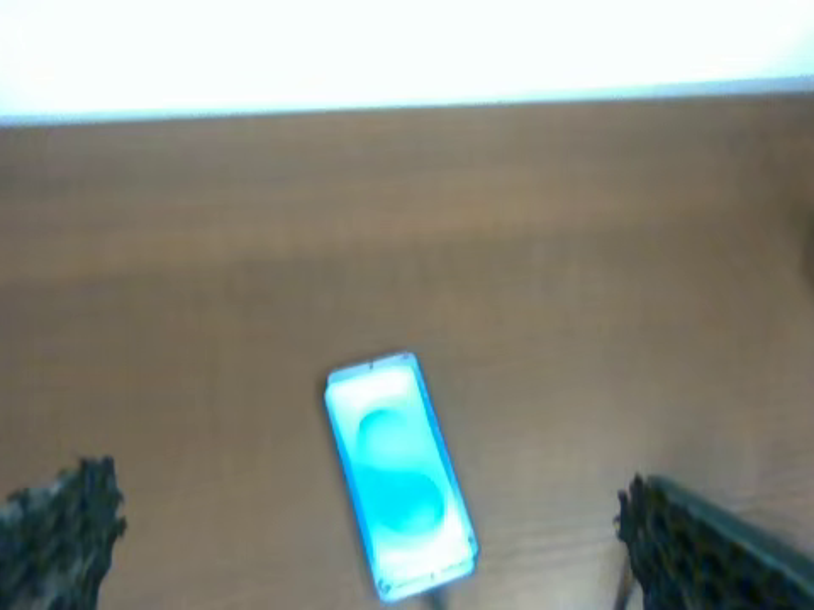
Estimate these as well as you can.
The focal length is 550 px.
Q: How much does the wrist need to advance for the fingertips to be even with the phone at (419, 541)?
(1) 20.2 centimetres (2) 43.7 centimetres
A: 1
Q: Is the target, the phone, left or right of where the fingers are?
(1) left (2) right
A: 2
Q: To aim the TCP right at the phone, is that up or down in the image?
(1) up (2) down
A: 2
